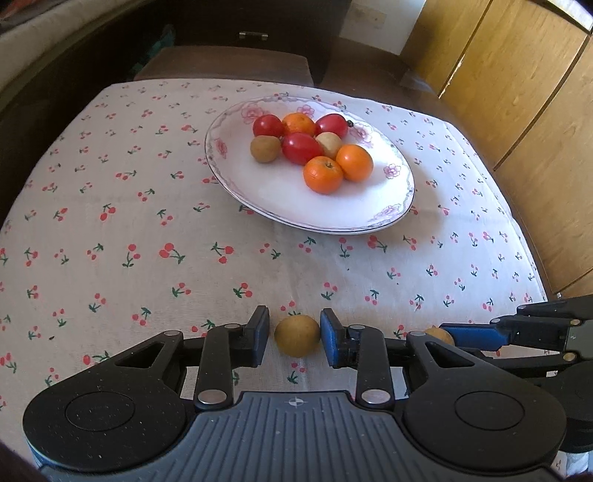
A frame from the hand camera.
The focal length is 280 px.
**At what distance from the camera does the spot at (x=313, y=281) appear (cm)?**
The spot at (x=313, y=281) sits about 19.4 cm away.

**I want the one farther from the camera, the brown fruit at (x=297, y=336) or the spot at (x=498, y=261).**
I think the spot at (x=498, y=261).

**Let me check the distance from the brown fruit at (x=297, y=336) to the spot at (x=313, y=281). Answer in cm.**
Around 5.9 cm, point to point.

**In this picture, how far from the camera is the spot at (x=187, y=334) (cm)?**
Estimated at 15.4 cm.

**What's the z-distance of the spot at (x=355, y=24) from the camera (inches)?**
The camera is 36.9 in from the spot at (x=355, y=24).

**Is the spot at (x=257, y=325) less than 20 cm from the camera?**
yes

